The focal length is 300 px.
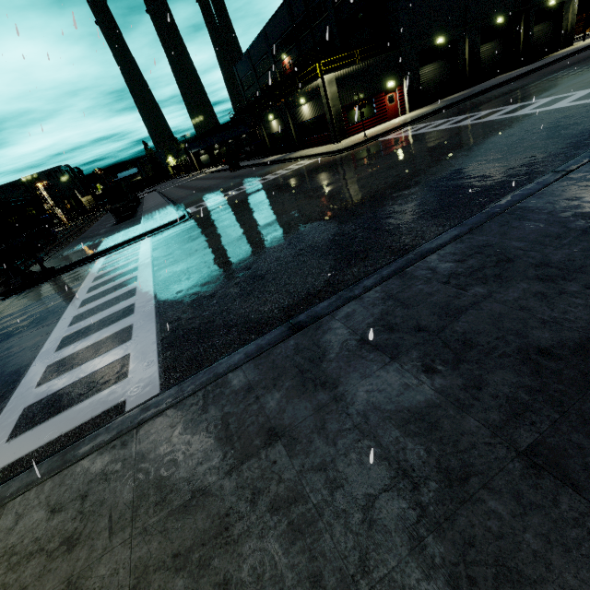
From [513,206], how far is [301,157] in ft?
76.2

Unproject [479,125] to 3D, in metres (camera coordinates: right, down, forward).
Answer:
(8.35, -7.64, 13.32)

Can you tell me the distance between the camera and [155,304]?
737 centimetres

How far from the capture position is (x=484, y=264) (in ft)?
13.0

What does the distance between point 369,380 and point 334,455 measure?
82 cm

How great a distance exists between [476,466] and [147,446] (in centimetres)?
307

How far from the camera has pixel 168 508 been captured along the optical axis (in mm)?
2490

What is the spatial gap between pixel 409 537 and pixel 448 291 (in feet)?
8.97

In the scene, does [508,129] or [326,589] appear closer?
[326,589]

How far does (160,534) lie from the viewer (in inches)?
91.7

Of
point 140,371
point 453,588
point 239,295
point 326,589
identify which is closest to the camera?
point 453,588

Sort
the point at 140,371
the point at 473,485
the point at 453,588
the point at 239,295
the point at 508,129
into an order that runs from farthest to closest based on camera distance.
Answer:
the point at 508,129 → the point at 239,295 → the point at 140,371 → the point at 473,485 → the point at 453,588

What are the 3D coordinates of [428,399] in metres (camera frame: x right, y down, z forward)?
(1.16, 0.91, 2.57)

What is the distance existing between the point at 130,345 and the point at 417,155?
12.6 meters

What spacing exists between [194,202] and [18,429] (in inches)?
877

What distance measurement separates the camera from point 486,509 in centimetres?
183

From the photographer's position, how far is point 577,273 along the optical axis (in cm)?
328

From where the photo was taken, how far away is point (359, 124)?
26.0 m

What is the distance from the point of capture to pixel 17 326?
31.7 ft

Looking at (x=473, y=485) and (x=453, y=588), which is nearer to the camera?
(x=453, y=588)

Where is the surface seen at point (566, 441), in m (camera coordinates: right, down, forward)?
(1.84, 0.99, 1.99)

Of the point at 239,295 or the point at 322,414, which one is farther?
the point at 239,295

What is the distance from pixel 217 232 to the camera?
12000 mm
